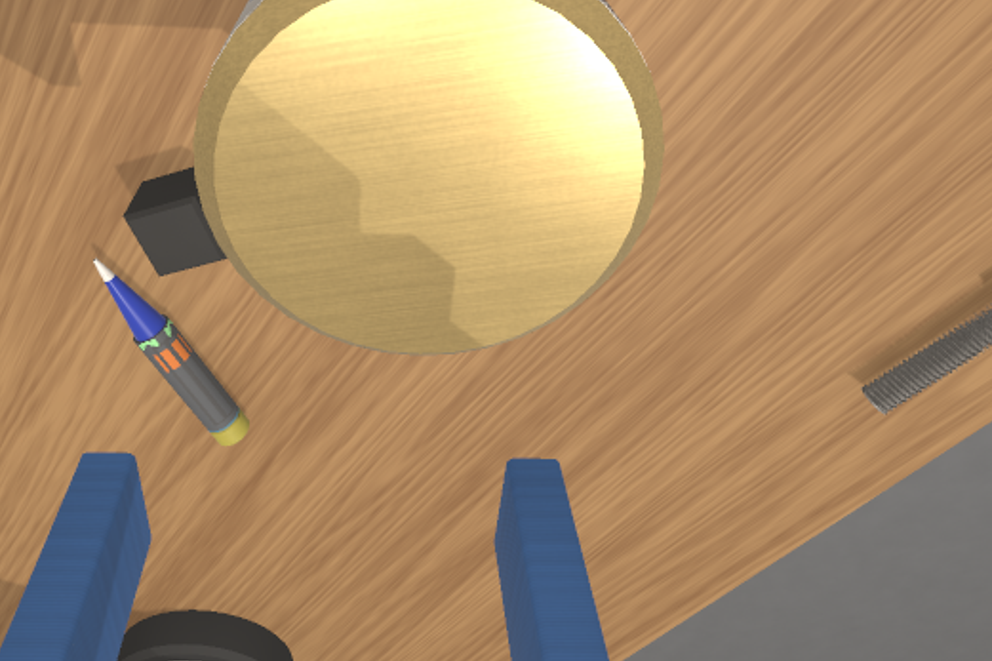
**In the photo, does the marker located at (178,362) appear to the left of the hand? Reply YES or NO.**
YES

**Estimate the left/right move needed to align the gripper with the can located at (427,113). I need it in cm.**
Right by 1.7 centimeters

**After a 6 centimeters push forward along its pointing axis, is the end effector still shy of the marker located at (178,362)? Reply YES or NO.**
YES

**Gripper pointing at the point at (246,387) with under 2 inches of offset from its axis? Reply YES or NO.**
NO

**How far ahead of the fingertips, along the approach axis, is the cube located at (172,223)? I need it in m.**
About 0.107 meters

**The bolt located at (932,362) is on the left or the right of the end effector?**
Right

